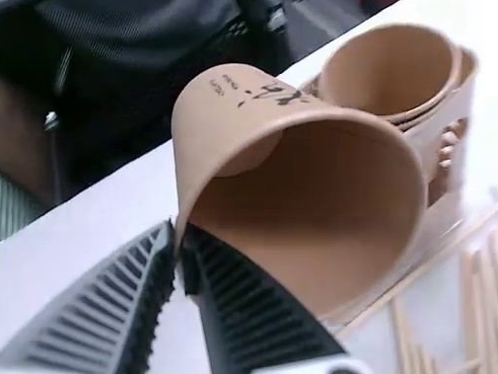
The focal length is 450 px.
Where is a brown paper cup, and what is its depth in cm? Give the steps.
Pixel: (392, 71)
Opposite edges: (336, 52), (453, 89)
Apparent size = sqrt((453 - 336)^2 + (89 - 52)^2) = 123 px
Actual size ≈ 7.6 cm
Distance from the camera = focal length * actual size / apparent size = 450 * 7.6 / 123 = 27.8 cm
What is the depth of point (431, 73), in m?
0.271
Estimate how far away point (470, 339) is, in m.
0.287
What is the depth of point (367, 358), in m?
0.309
